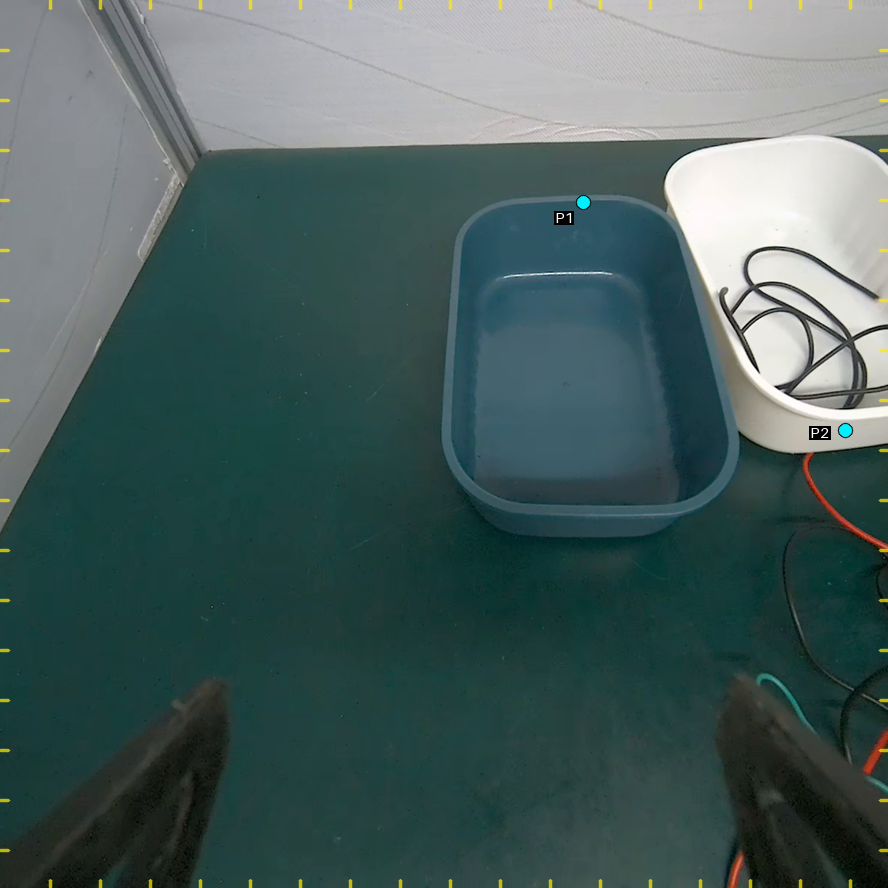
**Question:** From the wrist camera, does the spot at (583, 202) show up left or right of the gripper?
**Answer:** right

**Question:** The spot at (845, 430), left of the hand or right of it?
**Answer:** right

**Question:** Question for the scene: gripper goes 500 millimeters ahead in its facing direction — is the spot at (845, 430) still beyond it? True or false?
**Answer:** false

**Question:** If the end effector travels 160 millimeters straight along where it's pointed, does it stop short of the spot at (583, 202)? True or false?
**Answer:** true

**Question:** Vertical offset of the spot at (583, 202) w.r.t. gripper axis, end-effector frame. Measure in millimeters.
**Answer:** up: 62

